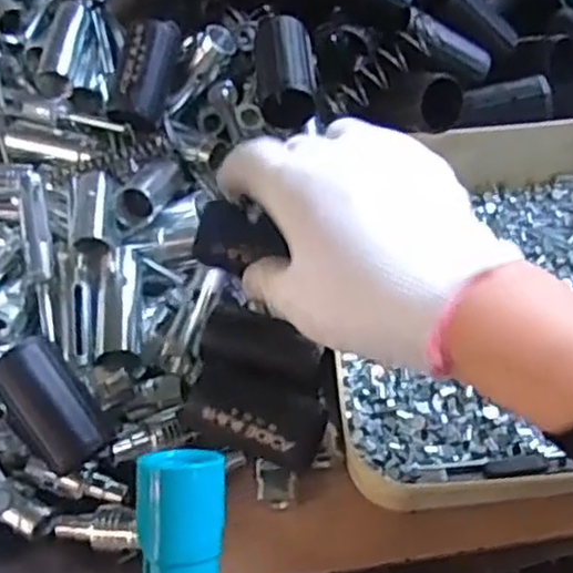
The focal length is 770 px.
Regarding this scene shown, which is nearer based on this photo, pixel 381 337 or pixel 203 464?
pixel 203 464

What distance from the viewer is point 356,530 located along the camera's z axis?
0.368m

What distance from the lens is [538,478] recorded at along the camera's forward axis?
0.332m

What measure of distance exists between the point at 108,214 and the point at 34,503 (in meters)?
0.158

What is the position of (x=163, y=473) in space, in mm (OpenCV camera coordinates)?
(-39, 60, 247)

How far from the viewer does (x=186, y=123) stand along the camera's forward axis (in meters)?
0.517

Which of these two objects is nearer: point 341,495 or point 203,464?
point 203,464

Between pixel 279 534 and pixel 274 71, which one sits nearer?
pixel 279 534

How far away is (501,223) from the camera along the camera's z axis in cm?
46.9

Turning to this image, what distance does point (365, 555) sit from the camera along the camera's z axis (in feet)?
1.188

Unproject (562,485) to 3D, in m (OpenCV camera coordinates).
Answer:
(0.119, 0.086, 0.328)

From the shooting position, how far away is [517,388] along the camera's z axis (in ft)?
0.901

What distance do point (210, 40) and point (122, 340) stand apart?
7.68 inches

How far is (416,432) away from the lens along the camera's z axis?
35.6 centimetres

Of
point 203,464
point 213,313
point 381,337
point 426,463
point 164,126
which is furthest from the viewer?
point 164,126

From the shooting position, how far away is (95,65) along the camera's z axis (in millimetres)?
523

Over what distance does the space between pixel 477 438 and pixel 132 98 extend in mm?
282

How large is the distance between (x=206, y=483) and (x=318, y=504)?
136 mm

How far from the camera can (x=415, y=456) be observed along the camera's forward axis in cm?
35.1

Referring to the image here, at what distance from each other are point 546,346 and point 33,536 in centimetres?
24.9

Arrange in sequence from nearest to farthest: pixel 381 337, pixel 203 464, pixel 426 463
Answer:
pixel 203 464
pixel 381 337
pixel 426 463

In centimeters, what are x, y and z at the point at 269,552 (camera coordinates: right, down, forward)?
(-0.8, 12.7, 36.5)

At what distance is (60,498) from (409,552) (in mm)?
172
